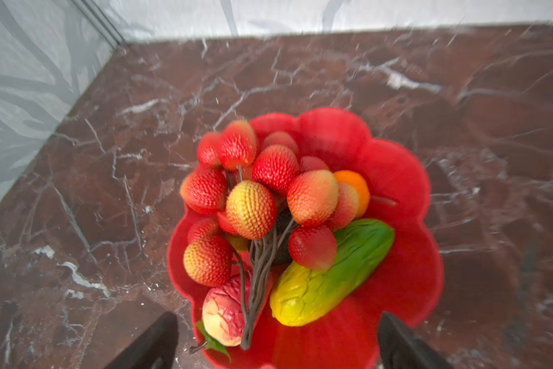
> To drag the red scalloped fruit bowl at x=323, y=354 across to the yellow-orange curved fruit at x=251, y=208, does it go up or down in the image?
up
> Is the yellow-orange curved fruit at x=251, y=208 wider than 0.6 inches across?
yes
